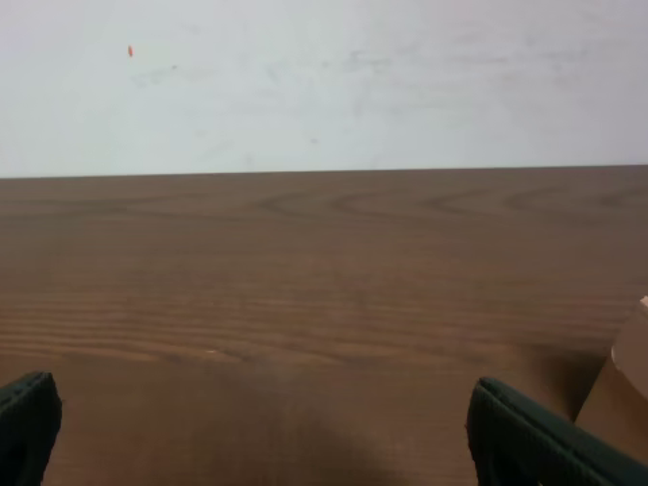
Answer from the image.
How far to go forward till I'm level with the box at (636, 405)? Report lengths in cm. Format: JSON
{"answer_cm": 9.1}
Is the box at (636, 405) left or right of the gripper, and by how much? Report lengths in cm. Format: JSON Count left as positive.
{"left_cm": -19.0}
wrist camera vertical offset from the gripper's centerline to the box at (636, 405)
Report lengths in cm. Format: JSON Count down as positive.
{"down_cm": 9.8}
